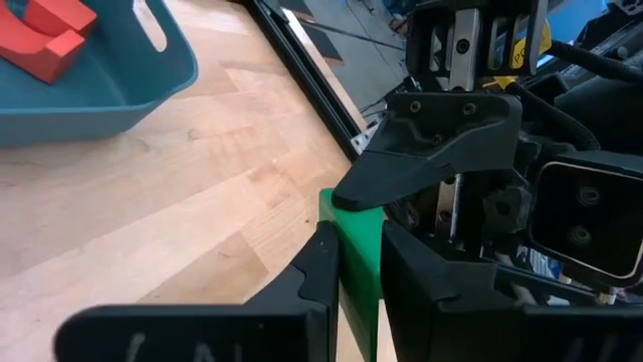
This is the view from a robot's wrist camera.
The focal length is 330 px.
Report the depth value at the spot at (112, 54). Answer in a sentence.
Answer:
In camera coordinates, the spot at (112, 54) has a depth of 261 mm.
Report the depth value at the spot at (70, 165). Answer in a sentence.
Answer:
In camera coordinates, the spot at (70, 165) has a depth of 213 mm.
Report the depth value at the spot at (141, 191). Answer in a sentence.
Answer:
In camera coordinates, the spot at (141, 191) has a depth of 241 mm.
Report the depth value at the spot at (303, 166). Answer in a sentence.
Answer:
In camera coordinates, the spot at (303, 166) has a depth of 426 mm.
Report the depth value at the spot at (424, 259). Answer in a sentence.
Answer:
In camera coordinates, the spot at (424, 259) has a depth of 76 mm.
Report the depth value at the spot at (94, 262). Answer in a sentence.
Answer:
In camera coordinates, the spot at (94, 262) has a depth of 196 mm.
